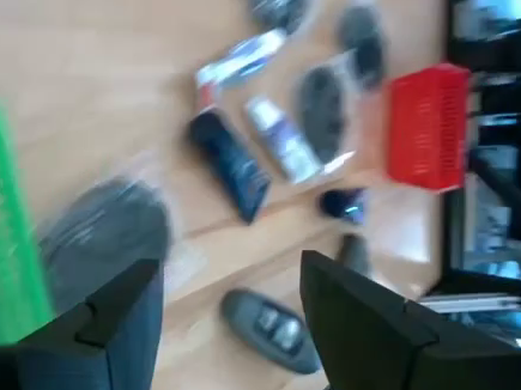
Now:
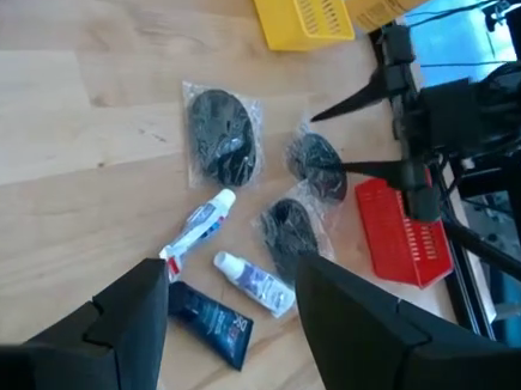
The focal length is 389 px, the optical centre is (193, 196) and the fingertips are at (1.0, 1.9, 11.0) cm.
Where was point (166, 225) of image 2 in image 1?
[209, 51]
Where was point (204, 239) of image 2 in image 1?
[242, 76]
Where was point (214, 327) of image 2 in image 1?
[237, 171]
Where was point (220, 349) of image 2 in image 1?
[237, 196]
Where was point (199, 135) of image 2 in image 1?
out of view
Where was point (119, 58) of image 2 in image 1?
out of view
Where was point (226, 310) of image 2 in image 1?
[250, 159]
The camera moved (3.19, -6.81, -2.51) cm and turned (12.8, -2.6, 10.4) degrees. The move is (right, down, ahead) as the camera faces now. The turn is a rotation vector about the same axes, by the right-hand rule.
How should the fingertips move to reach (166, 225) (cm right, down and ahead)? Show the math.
Same point in image 1: (209, 51)
Lens distortion: small
With the camera's turn undone = (209, 51) rotated by (-12.8, 2.6, -10.4) degrees = (208, 141)
Parallax in y = 141 − 225 = -84 px
Pixels from centre = 141 − 196 = -55 px
Depth = (focal length × move down − pixels from centre × move ahead) ÷ parallax = (389 × (-6.81) − (-55) × (-2.51)) ÷ (-84) = (-2649.09 − 138.05) ÷ (-84) = -2787.14 ÷ (-84) = 33.2 cm
Right of the camera = (x − centre x) × depth ÷ focal length = (166 − 193) × 33.2 ÷ 389 = -2.3 cm
Down from the camera = (y − centre y) × depth ÷ focal length = (225 − 196) × 33.2 ÷ 389 = 2.5 cm
From the fingertips = (right, down, depth) − fingertips = (-2.3, 2.5, 33.2) − (1.0, 1.9, 11.0) = (-3.3, 0.6, 22.2) cm
Would the fingertips close on that exact spot? no
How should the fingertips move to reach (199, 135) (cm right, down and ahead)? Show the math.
Same point in image 1: out of view, so can't triangulate
Depth by eye ≈ 35.4 cm
Right of the camera = (x − centre x) × depth ÷ focal length = (199 − 193) × 35.4 ÷ 389 = 0.5 cm
Down from the camera = (y − centre y) × depth ÷ focal length = (135 − 196) × 35.4 ÷ 389 = -5.6 cm
From the fingertips = (right, down, depth) − fingertips = (0.5, -5.6, 35.4) − (1.0, 1.9, 11.0) = (-0.5, -7.5, 24.4) cm
Would the fingertips close on that exact spot? no
